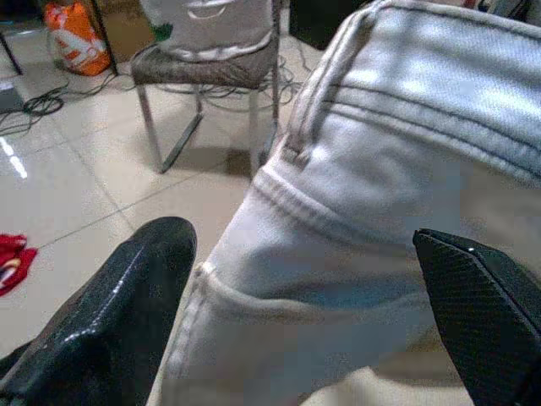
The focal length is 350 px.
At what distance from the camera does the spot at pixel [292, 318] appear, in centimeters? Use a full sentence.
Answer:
Along the camera's viewing axis, the spot at pixel [292, 318] is 14.9 centimeters out.
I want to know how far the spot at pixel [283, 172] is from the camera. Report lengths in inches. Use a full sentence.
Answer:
The distance from the camera to the spot at pixel [283, 172] is 5.5 inches.
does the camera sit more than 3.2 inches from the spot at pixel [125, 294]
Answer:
no
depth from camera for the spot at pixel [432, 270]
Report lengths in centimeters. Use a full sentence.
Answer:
Looking through the camera, the spot at pixel [432, 270] is about 9.4 centimeters away.
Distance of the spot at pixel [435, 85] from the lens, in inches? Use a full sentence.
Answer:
From the viewpoint of this photo, the spot at pixel [435, 85] is 4.4 inches away.
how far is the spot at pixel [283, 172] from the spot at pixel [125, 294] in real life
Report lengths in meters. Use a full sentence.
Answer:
The spot at pixel [125, 294] and the spot at pixel [283, 172] are 0.088 meters apart.
